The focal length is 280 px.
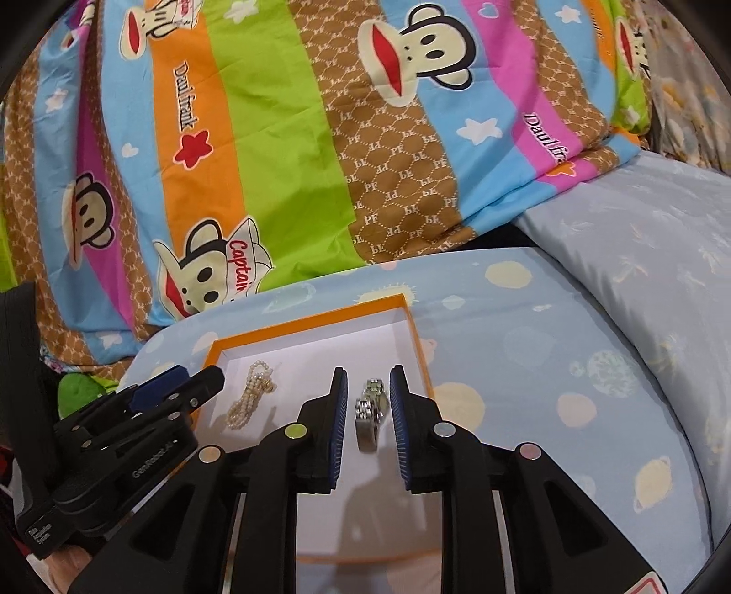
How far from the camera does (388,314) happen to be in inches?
10.23

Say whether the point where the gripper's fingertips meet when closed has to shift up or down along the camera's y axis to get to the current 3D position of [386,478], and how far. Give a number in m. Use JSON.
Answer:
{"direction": "down", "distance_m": 0.074}

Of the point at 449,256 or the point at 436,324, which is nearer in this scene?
the point at 436,324

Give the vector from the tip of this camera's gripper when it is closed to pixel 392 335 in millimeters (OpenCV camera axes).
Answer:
(21, -12, 123)

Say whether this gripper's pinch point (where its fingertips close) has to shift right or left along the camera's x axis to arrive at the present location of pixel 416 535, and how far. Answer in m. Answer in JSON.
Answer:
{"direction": "right", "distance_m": 0.028}

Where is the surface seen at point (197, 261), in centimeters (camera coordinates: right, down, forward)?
(-25.8, -7.0, 37.2)

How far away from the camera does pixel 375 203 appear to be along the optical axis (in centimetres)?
36.0

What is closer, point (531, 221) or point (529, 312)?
point (529, 312)

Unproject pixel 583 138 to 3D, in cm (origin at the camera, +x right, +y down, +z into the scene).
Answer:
(35.4, -27.7, 29.9)

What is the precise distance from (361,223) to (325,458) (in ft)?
1.028

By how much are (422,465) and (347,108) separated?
419 millimetres

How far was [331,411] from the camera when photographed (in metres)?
0.089

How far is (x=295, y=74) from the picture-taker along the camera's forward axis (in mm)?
317

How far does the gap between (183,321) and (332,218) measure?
284 mm

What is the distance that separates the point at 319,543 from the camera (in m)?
0.133

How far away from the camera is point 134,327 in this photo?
0.429 m

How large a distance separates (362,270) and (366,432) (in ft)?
0.673

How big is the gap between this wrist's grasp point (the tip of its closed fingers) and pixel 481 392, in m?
0.104

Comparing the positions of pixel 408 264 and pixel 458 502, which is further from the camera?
pixel 408 264

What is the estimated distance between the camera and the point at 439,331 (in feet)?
0.804

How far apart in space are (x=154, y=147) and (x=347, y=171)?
1.108 feet

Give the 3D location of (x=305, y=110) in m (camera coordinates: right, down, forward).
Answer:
(-0.089, -0.282, 0.329)

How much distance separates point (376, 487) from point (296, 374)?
129mm

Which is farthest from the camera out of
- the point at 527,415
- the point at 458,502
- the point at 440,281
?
the point at 440,281

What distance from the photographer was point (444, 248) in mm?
333

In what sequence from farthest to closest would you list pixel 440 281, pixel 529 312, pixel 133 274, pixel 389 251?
pixel 133 274
pixel 389 251
pixel 440 281
pixel 529 312

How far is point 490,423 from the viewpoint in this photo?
6.61 inches
